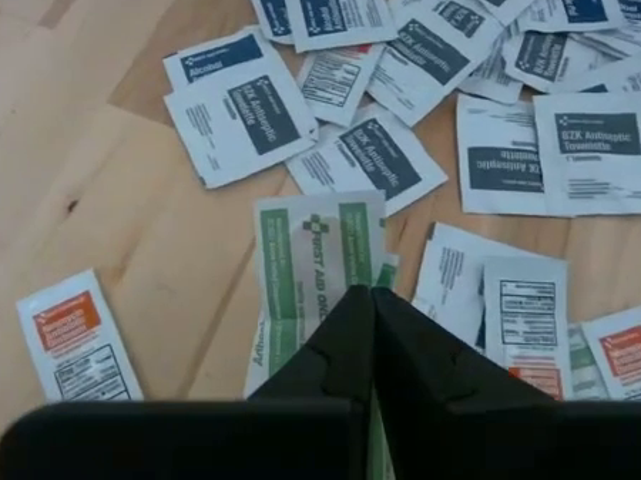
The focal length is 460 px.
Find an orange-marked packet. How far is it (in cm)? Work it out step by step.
Position in the image: (84, 368)
Endpoints: (36, 365), (118, 333)
Size in pixels = sqrt((118 - 36)^2 + (365 - 333)^2) = 88 px
True size: about 3.1 cm
Distance = focal length * true size / size in pixels = 460 * 3.1 / 88 = 16.2 cm
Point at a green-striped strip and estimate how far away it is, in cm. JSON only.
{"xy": [352, 211], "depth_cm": 11.7}
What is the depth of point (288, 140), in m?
0.205
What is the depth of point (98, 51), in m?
0.220
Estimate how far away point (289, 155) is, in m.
0.203
